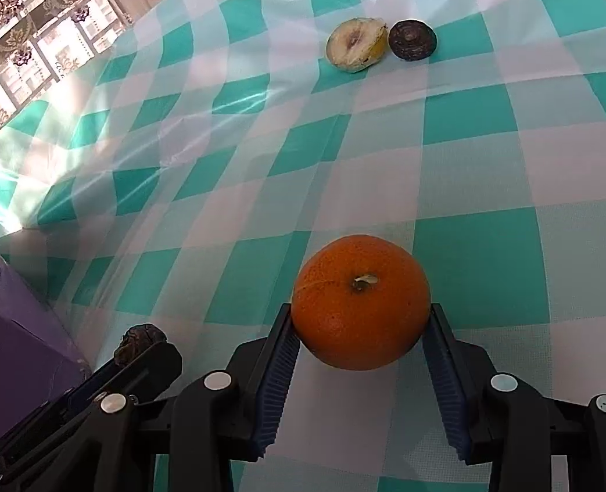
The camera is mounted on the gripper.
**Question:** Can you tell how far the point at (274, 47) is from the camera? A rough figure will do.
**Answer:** 36 cm

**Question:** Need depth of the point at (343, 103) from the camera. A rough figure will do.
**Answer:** 27 cm

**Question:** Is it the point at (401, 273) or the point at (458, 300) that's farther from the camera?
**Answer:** The point at (458, 300)

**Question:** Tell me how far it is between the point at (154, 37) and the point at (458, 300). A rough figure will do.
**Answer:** 52 cm

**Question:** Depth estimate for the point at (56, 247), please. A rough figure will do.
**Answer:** 38 cm

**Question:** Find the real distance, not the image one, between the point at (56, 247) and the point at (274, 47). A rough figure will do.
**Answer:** 36 cm

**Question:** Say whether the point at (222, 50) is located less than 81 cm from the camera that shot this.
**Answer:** Yes

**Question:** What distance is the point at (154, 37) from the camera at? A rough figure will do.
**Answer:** 42 cm

